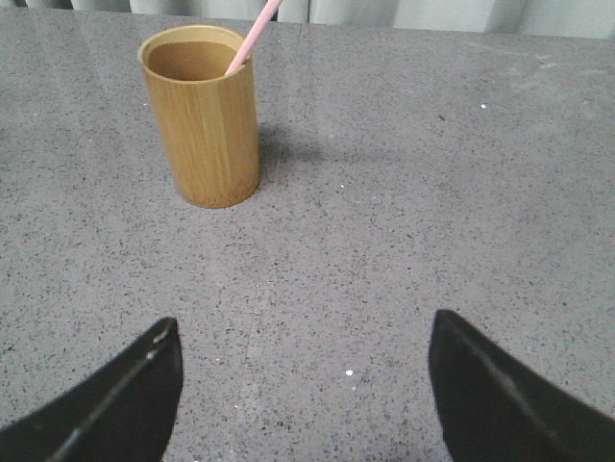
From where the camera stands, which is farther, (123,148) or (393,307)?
(123,148)

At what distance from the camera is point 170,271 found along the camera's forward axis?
0.375 meters

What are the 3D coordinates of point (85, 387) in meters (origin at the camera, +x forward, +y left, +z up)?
(0.081, 0.037, -0.028)

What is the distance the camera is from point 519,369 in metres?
0.086

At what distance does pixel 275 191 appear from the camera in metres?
0.436

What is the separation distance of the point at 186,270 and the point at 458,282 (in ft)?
0.707

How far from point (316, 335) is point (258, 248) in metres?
0.091

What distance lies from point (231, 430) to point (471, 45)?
1.770ft

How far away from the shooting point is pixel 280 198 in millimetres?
429

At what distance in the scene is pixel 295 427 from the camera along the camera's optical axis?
11.87 inches

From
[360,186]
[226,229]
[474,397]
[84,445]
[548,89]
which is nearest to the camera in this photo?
[84,445]

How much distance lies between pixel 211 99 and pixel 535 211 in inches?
11.72

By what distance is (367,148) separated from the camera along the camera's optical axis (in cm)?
47.8

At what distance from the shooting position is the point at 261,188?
43.7 centimetres

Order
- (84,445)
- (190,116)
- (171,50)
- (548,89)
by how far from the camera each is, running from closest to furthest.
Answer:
(84,445), (190,116), (171,50), (548,89)

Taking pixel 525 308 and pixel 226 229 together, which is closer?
pixel 525 308

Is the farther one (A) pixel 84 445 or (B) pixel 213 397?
(B) pixel 213 397

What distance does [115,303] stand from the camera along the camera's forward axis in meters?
0.356

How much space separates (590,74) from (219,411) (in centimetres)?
56.3

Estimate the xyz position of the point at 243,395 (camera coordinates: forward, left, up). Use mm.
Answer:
(314, 40, -115)

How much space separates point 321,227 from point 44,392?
0.766 ft

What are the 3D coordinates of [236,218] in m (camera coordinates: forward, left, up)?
(0.412, 0.059, 0.001)

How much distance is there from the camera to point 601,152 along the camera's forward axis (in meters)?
0.481
